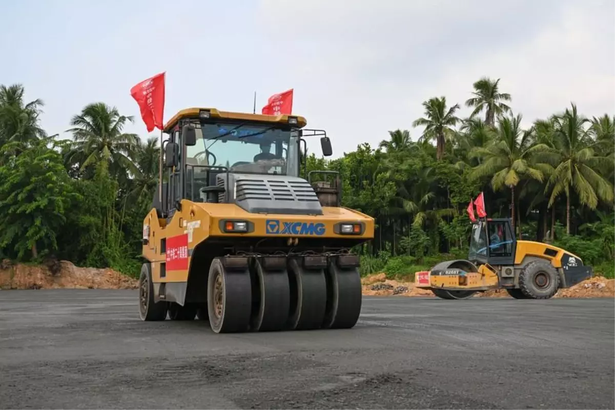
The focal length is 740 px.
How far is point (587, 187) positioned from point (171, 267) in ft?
122

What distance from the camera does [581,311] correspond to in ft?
49.9

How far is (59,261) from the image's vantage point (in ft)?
147

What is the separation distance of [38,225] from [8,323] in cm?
3141

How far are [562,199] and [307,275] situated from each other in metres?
44.0

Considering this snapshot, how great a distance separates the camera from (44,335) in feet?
31.7

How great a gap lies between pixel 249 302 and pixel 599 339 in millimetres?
4250

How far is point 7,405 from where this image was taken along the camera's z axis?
4742 mm

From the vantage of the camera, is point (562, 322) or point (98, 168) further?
point (98, 168)

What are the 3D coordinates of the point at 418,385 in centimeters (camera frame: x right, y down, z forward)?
(79, 129, 528)

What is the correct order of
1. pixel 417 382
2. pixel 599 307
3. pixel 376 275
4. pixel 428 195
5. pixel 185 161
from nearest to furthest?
pixel 417 382 < pixel 185 161 < pixel 599 307 < pixel 376 275 < pixel 428 195

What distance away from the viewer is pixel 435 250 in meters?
51.7

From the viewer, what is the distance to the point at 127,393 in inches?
201

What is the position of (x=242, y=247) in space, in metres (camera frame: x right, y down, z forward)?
(-0.84, 0.55, 9.51)

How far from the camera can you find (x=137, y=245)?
171ft

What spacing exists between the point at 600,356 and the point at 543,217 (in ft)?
154

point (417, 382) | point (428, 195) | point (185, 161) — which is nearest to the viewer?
point (417, 382)

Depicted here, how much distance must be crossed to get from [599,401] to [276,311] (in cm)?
510

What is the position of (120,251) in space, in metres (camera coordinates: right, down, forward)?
(-12.45, 3.08, 48.97)

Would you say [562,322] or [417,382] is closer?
[417,382]

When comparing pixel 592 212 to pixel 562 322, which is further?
pixel 592 212

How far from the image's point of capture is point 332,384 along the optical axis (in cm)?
533

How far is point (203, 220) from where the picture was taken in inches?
362
